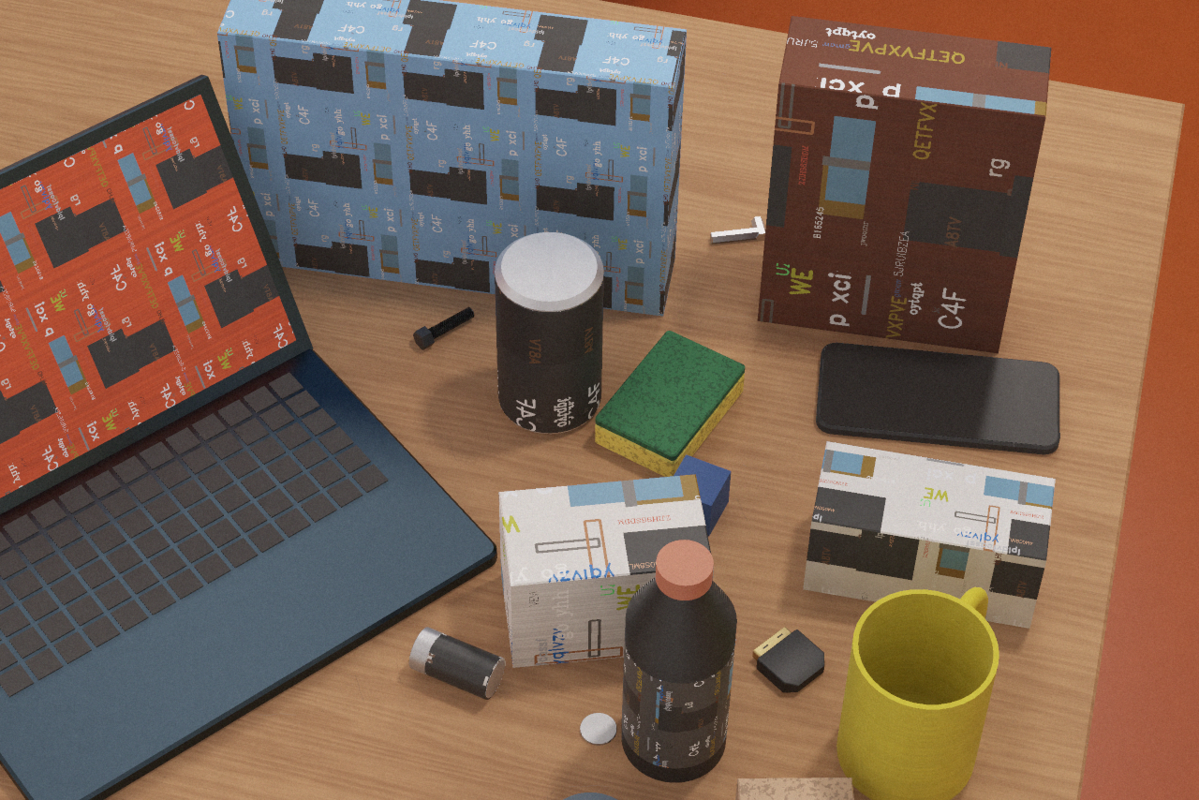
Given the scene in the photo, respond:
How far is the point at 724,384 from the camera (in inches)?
61.13

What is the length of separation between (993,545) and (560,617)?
0.253 meters

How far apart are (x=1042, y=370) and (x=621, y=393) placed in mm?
275

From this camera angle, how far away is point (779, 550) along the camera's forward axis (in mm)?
1499

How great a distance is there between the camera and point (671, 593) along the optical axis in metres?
1.282

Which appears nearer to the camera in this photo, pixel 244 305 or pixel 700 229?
pixel 244 305

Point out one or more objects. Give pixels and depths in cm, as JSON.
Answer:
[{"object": "sponge", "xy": [669, 404], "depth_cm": 154.1}, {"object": "coin", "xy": [598, 729], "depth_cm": 141.1}]

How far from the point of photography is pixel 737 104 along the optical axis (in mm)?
1760

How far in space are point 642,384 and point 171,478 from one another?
0.298 metres

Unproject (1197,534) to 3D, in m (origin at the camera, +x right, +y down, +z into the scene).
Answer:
(0.603, 0.135, 2.478)

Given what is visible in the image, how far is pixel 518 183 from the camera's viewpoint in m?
1.553

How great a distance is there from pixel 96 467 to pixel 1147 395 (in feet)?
4.589

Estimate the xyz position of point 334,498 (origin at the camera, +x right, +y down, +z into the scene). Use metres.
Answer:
(-0.162, 0.060, 1.504)

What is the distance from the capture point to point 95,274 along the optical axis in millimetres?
1495

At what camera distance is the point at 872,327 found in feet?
5.273

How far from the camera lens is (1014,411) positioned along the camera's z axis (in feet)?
5.128

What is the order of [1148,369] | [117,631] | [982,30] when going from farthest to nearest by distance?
[982,30], [1148,369], [117,631]

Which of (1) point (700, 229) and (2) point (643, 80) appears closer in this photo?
(2) point (643, 80)
